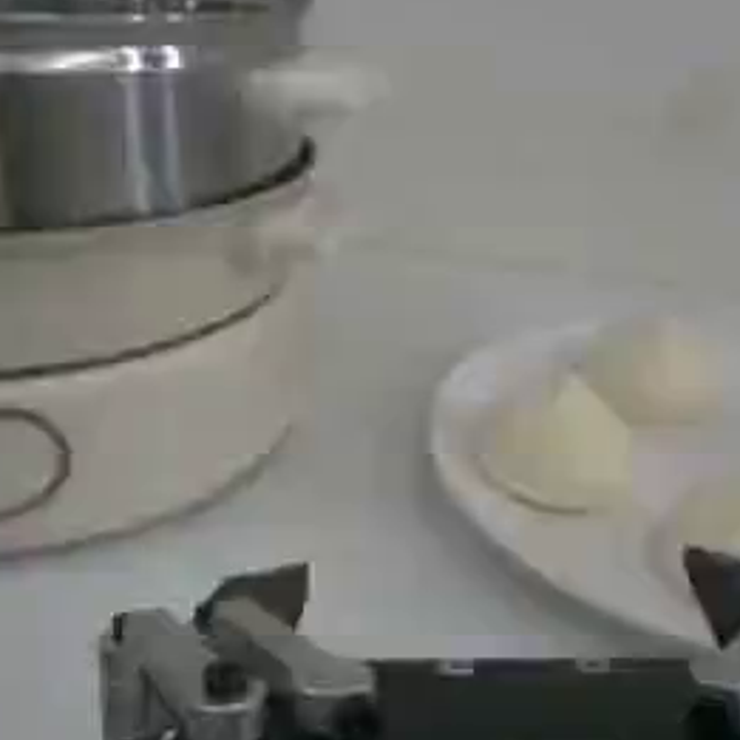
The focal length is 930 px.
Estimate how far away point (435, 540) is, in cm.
42.7
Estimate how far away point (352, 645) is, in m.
0.36
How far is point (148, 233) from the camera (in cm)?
35.7
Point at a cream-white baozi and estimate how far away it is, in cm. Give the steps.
Position in the image: (554, 446)
Edges: (477, 443), (630, 443)
Size in pixels = 630 - 477 = 153 px
True size ≈ 7.8 cm
Distance from the camera = focal length × true size / size in pixels = 930 × 7.8 / 153 = 47.4 cm
